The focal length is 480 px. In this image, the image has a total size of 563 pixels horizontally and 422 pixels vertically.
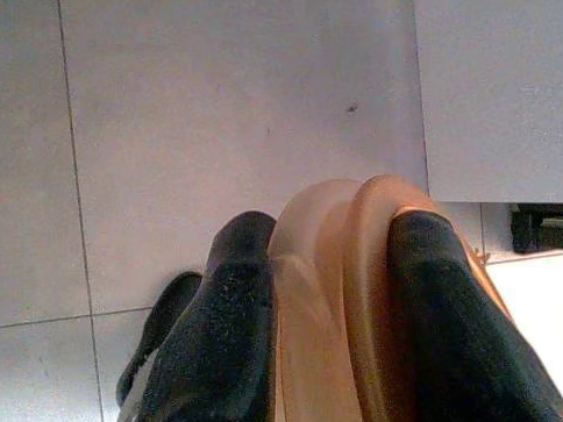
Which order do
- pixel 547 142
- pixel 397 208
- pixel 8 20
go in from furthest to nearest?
pixel 8 20, pixel 547 142, pixel 397 208

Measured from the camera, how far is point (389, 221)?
0.319 feet

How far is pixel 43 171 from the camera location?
24.94 inches

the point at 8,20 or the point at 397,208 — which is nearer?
the point at 397,208

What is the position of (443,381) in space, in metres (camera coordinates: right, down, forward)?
(0.021, 0.022, 0.060)

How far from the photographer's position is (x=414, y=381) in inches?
2.68

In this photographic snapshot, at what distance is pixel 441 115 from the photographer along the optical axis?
2.290 feet

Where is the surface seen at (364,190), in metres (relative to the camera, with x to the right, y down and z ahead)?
(0.018, -0.005, 0.104)

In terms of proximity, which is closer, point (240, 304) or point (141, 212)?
point (240, 304)

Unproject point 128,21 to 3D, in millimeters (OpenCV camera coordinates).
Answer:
(-209, -260, 653)

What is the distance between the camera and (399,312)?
0.074 meters

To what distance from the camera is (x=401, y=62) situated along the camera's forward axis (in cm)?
73.4

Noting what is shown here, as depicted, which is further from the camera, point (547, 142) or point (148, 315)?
point (148, 315)

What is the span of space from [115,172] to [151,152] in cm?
5.5

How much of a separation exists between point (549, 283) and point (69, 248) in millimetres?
770

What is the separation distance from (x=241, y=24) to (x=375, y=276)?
26.16 inches

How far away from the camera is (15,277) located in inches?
24.53

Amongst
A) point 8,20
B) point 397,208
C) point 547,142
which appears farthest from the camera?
point 8,20

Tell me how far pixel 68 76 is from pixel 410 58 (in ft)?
1.642

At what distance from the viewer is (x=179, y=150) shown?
664mm

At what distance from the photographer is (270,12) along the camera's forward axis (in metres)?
0.688

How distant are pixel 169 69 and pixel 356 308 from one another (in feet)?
2.119

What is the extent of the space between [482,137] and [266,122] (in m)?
0.296
